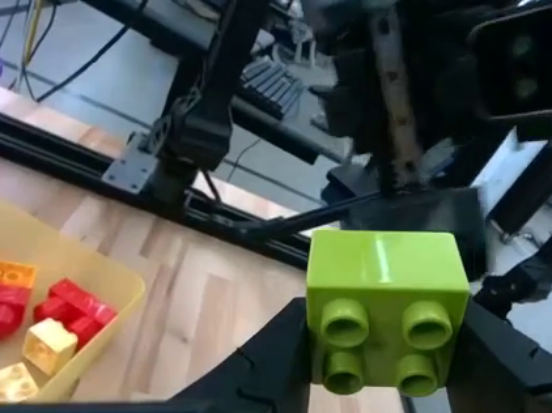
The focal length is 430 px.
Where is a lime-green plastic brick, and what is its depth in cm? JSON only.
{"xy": [387, 280], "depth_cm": 8.1}
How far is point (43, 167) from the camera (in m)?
0.538
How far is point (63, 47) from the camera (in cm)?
271.2
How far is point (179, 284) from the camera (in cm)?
51.1
